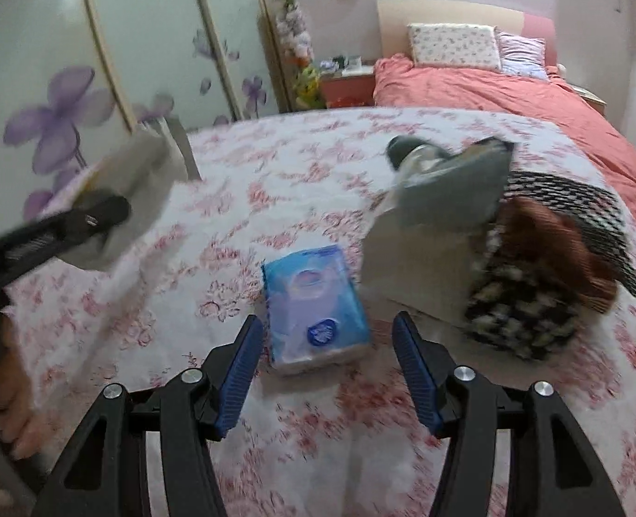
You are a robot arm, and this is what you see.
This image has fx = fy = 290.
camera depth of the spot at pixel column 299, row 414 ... 14 centimetres.
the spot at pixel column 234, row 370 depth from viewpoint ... 9 centimetres.
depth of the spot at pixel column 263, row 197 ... 28 centimetres.
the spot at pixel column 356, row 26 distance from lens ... 166 centimetres.
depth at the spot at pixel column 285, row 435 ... 13 centimetres.
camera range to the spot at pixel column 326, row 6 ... 157 centimetres.
